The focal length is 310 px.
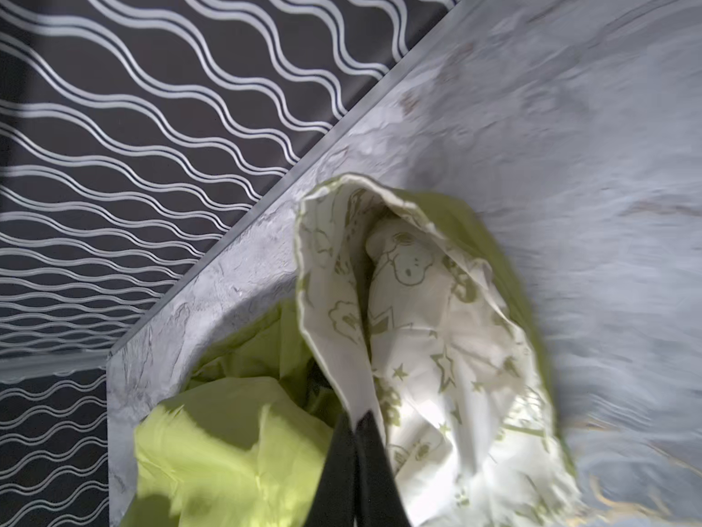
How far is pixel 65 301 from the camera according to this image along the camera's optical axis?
530mm

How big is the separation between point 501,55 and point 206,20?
223 mm

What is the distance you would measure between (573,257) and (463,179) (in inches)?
3.49

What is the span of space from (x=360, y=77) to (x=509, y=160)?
17.5 centimetres

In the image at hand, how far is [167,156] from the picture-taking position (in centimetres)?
32.9

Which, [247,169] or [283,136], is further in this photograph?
[247,169]

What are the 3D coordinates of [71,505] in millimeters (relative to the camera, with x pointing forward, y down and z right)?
(639, 459, -566)

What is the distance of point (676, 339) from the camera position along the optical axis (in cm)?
15.4

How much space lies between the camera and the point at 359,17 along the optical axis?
0.831 ft

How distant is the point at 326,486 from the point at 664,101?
9.39 inches

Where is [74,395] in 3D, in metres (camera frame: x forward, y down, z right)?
(0.711, 0.281, -0.627)

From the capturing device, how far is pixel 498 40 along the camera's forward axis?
0.721 ft

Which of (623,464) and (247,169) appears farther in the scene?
(247,169)

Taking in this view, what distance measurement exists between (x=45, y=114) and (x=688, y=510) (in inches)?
19.48

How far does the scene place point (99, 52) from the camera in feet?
0.760

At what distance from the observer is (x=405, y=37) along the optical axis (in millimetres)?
278

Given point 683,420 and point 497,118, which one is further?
point 497,118

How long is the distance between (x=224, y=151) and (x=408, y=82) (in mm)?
209

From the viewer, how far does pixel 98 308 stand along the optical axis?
58.0 cm

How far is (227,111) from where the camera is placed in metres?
0.300

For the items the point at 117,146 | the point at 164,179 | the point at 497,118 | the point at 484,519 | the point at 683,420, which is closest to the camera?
the point at 683,420

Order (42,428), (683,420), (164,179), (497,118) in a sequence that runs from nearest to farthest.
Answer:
(683,420) → (497,118) → (164,179) → (42,428)

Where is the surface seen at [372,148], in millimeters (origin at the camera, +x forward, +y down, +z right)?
(285, -102, 21)
